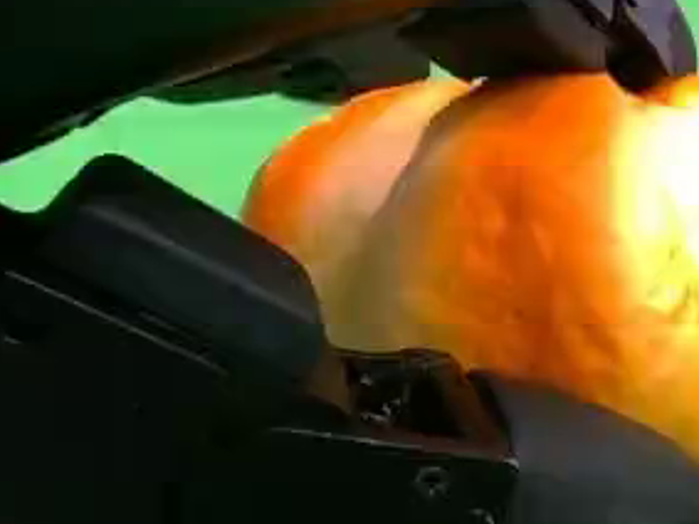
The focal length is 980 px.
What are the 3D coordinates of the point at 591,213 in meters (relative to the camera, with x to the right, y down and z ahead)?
(0.028, -0.006, 0.112)

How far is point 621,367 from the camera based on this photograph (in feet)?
0.356

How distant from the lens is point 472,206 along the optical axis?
120 millimetres

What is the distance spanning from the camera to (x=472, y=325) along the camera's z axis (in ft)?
0.391

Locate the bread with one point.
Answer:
[638,248]

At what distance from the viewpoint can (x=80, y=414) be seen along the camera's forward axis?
80 mm

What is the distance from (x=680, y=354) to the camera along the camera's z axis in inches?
4.29

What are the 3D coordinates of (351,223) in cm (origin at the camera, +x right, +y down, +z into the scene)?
(0.1, -0.5, 13.8)

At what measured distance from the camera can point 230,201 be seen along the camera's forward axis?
0.244 meters

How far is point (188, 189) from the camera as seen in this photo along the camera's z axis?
10.11 inches

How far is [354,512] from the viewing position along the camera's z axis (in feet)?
0.275

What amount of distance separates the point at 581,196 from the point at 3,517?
0.069 meters
